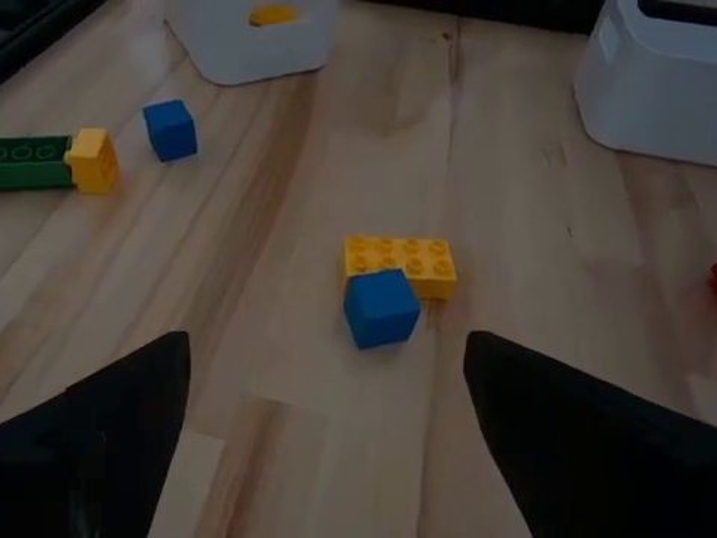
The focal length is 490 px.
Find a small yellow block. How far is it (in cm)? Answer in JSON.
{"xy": [90, 159], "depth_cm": 31.3}
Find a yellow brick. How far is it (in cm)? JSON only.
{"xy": [404, 262], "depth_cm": 28.2}
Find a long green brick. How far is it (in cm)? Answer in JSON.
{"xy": [21, 162], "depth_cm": 32.3}
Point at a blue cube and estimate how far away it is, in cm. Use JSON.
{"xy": [381, 308], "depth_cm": 24.7}
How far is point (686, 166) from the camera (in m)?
0.386
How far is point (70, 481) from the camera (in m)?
0.060
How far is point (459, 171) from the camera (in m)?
0.370
